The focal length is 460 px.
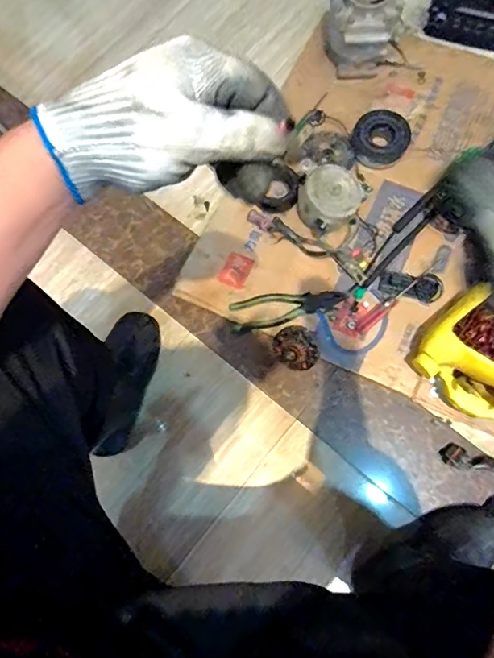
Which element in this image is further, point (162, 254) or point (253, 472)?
point (162, 254)

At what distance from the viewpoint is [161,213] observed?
0.917 meters

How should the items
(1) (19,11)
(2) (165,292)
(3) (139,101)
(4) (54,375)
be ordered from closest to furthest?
(3) (139,101) < (4) (54,375) < (2) (165,292) < (1) (19,11)

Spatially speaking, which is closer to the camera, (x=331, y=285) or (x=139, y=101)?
(x=139, y=101)

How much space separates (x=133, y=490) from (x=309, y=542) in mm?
300

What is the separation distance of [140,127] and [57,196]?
65 millimetres

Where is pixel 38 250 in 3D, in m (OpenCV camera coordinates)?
(-0.131, -0.049, 0.296)

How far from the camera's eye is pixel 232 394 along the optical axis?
79.5cm

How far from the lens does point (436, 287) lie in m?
0.793

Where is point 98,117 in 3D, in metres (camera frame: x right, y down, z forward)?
(-0.078, -0.111, 0.250)

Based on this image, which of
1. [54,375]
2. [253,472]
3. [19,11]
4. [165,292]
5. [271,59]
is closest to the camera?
[54,375]

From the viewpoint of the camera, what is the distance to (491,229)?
20.1 cm

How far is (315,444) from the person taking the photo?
768mm

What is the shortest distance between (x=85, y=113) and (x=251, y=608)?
405mm

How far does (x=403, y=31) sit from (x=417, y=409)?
0.788 m

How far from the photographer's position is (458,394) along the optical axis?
69.9 cm

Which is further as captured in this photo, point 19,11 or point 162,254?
point 19,11

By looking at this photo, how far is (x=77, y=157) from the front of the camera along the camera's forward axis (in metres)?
0.256

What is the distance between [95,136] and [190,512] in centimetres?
64.5

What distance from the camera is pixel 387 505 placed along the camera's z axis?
73.5cm

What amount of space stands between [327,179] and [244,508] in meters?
0.575

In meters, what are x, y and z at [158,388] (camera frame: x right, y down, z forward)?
(-0.153, 0.104, 0.802)

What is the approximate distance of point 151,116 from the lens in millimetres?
249
